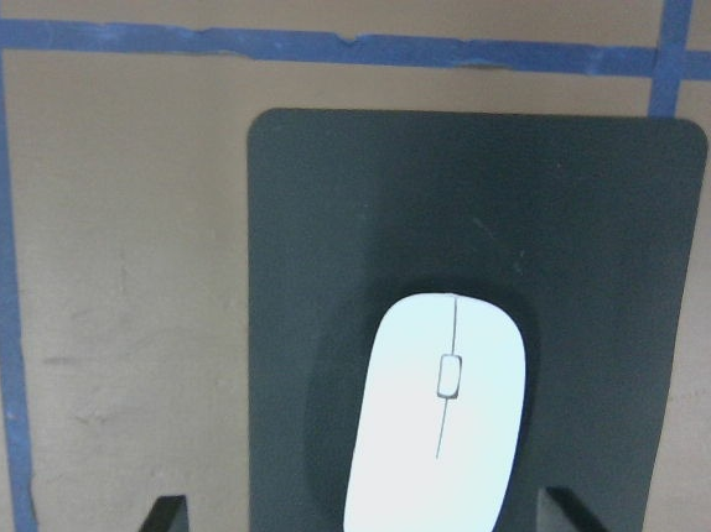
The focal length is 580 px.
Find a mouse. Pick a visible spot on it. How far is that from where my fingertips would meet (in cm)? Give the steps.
Where the fingertips would meet: pixel (359, 504), depth: about 16.0 cm
Mouse: pixel (442, 401), depth: about 20.5 cm
Ahead = object depth - fingertip depth = 20.5 - 16.0 = 4.5 cm
Right of the fingertips: about 3.3 cm
Down from the fingertips: about -2.0 cm
Distance = sqrt(ahead^2 + right^2 + down^2) = sqrt(4.5^2 + 3.3^2 + (-2.0)^2) = 5.9 cm
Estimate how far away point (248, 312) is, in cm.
22.1
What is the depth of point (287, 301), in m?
0.219
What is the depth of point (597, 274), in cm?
21.6
